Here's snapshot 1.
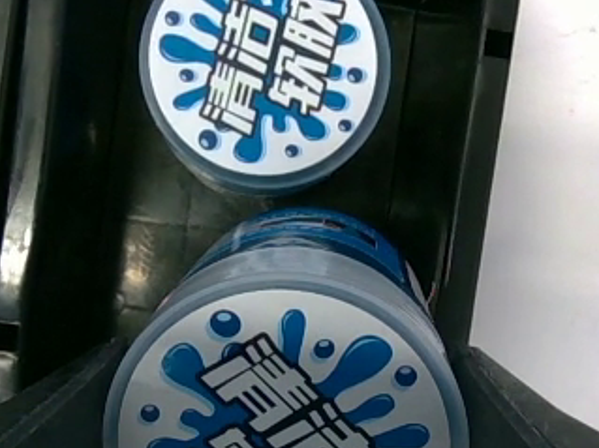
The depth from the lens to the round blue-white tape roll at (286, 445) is 4.7 in.
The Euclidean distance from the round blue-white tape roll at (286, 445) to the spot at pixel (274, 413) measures 0.2 in.
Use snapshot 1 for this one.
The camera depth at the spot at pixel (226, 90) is 7.4 in.
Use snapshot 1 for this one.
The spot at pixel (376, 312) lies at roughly 4.5 in from the camera.
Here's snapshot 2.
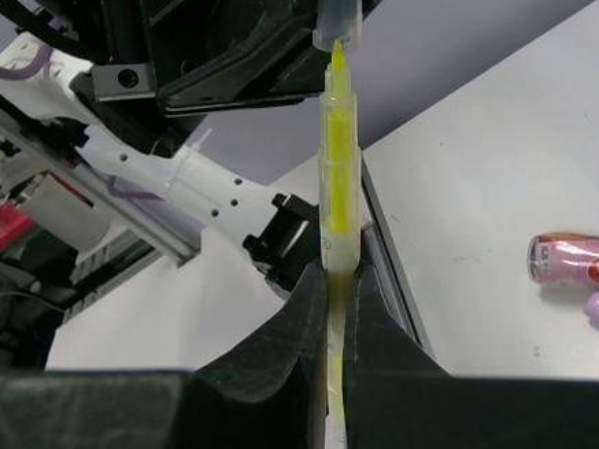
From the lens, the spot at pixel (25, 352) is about 110.1 in away.
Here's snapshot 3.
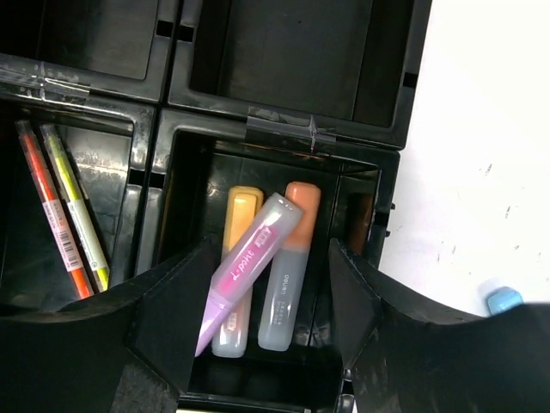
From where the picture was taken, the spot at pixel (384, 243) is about 9.9 in away.
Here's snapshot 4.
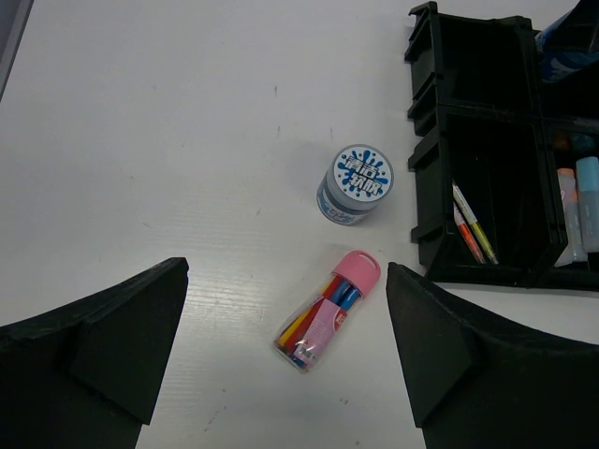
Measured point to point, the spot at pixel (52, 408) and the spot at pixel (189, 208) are 13.1 in apart.
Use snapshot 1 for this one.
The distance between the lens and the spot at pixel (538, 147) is 10.7 in.
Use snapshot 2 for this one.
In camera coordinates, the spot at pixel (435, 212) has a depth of 23.0 in.
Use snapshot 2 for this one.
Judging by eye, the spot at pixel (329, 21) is 4.0 in from the camera.
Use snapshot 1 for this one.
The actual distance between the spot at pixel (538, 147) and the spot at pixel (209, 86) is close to 5.5 in.
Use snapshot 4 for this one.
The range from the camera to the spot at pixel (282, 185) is 16.4 in.
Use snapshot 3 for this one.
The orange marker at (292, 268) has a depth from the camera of 9.0 in.
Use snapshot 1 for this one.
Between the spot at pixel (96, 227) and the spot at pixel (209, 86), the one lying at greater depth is the spot at pixel (96, 227).
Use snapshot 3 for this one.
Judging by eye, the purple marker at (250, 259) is 8.3 in from the camera.
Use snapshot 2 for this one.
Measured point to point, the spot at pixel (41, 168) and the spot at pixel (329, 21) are 40.2 in apart.
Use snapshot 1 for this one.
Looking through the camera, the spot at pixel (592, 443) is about 3.6 in away.
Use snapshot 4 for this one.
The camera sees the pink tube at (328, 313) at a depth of 13.4 in.
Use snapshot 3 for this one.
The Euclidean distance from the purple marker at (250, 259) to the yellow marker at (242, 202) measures 1.4 in.
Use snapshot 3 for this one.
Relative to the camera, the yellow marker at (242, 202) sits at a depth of 8.5 in.
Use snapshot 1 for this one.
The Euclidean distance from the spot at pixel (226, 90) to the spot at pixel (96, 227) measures 3.0 in.
